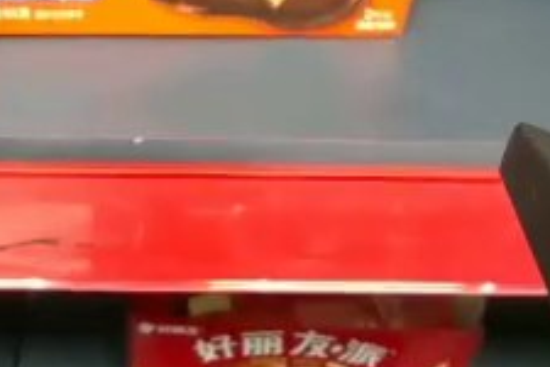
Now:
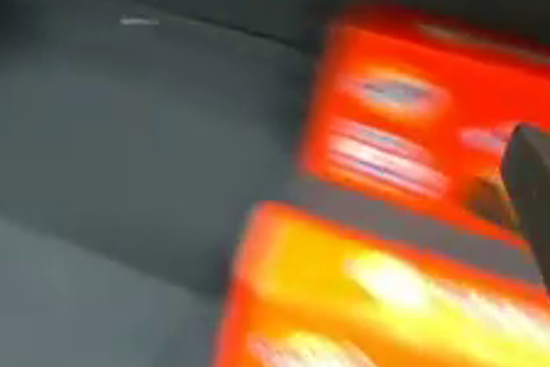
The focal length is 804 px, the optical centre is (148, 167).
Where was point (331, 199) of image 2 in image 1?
out of view
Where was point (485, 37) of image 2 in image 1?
out of view
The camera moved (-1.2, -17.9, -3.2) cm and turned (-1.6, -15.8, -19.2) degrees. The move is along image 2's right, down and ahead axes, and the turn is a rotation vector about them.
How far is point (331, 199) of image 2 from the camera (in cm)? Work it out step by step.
Match in image 1: out of view, so can't triangulate
Estimated depth ≈ 44.3 cm
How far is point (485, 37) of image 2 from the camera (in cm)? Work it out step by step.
Match in image 1: out of view, so can't triangulate
Estimated depth ≈ 41.5 cm
